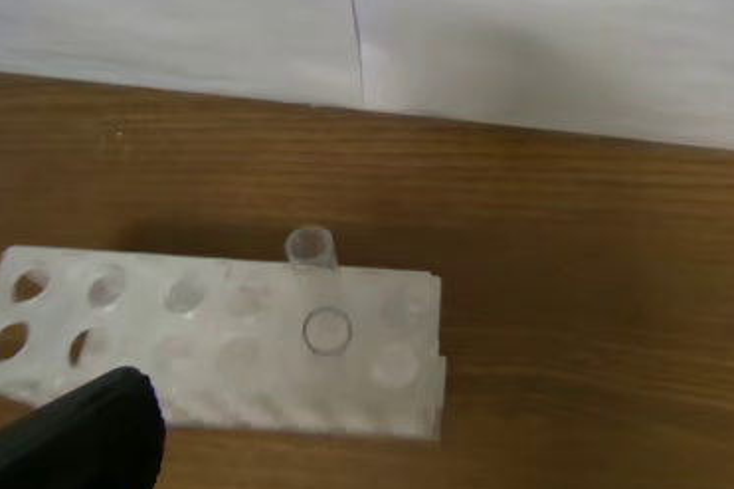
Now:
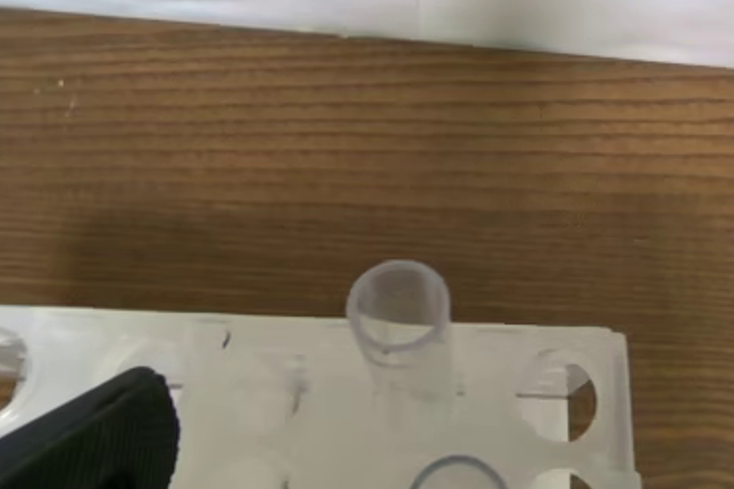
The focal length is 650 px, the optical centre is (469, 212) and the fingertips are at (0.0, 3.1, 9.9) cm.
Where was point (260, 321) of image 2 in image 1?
[246, 264]
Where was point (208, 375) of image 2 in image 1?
[220, 289]
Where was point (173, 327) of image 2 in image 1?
[200, 268]
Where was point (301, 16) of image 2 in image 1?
[283, 92]
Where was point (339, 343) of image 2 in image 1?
[288, 276]
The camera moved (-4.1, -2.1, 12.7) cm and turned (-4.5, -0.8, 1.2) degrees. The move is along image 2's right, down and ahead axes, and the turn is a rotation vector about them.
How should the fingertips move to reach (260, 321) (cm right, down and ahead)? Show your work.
In image 1: (246, 264)
Lens distortion: small
Without the rotation = (246, 264) rotated by (4.5, 0.8, -1.2) degrees = (257, 217)
Parallax in y = 217 − 321 = -104 px
Pixels from centre = 217 − 212 = 5 px
Depth = (focal length × move down − pixels from centre × move ahead) ÷ parallax = (650 × (-2.1) − 5 × 12.7) ÷ (-104) = (-1365 − 63.5) ÷ (-104) = -1428.5 ÷ (-104) = 13.7 cm
Right of the camera = (x − centre x) × depth ÷ focal length = (260 − 469) × 13.7 ÷ 650 = -4.4 cm
Down from the camera = (y − centre y) × depth ÷ focal length = (321 − 212) × 13.7 ÷ 650 = 2.3 cm
Offset = (right, down, depth) − fingertips = (-4.4, 2.3, 13.7) − (0.0, 3.1, 9.9) = (-4.4, -0.8, 3.8) cm
Between the fingers? no
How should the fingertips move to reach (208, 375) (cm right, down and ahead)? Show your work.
In image 1: (220, 289)
Lens distortion: small
Without the rotation = (220, 289) rotated by (4.5, 0.8, -1.2) degrees = (233, 242)
Parallax in y = 242 − 375 = -133 px
Pixels from centre = 242 − 212 = 30 px
Depth = (focal length × move down − pixels from centre × move ahead) ÷ parallax = (650 × (-2.1) − 30 × 12.7) ÷ (-133) = (-1365 − 381) ÷ (-133) = -1746 ÷ (-133) = 13.1 cm
Right of the camera = (x − centre x) × depth ÷ focal length = (208 − 469) × 13.1 ÷ 650 = -5.3 cm
Down from the camera = (y − centre y) × depth ÷ focal length = (375 − 212) × 13.1 ÷ 650 = 3.3 cm
Offset = (right, down, depth) − fingertips = (-5.3, 3.3, 13.1) − (0.0, 3.1, 9.9) = (-5.3, 0.2, 3.2) cm
Between the fingers? no
